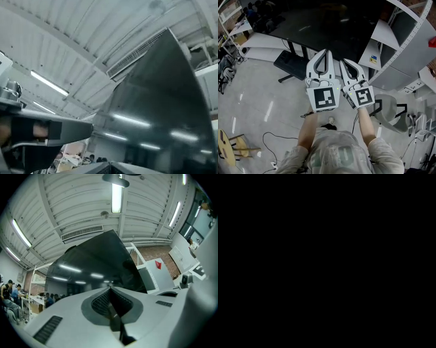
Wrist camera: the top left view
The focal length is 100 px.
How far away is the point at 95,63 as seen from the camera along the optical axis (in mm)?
1884

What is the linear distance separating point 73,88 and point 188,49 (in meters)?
3.02

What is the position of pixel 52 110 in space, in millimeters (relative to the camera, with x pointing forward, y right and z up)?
(4522, -2868, -1058)

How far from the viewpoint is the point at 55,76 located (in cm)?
290.9

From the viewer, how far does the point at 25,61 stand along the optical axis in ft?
8.92

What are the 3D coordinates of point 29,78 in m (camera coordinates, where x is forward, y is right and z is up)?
(3.348, -3.054, 0.479)

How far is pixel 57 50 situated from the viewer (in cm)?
218.6

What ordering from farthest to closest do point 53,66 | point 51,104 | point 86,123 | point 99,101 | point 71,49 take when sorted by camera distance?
point 51,104 → point 99,101 → point 53,66 → point 71,49 → point 86,123

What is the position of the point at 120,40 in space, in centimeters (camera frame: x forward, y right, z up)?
(169.6, 19.6, 80.5)

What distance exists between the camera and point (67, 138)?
8.9 cm

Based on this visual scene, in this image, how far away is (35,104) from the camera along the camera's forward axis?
4.34 meters

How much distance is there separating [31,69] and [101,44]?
8.824 feet

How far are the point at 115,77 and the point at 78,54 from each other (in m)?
0.82

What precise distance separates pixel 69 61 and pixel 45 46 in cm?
70.0

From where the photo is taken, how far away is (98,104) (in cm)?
345.5

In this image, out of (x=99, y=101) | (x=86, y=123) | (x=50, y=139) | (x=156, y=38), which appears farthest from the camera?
(x=99, y=101)

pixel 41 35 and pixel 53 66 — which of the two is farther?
pixel 53 66

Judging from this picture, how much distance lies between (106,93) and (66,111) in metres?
3.09

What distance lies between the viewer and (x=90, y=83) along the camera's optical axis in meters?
2.76

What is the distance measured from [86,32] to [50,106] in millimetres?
4240

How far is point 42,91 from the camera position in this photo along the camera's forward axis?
3864 millimetres

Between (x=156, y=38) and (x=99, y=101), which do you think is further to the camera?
(x=99, y=101)

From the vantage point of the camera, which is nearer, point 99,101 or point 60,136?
point 60,136
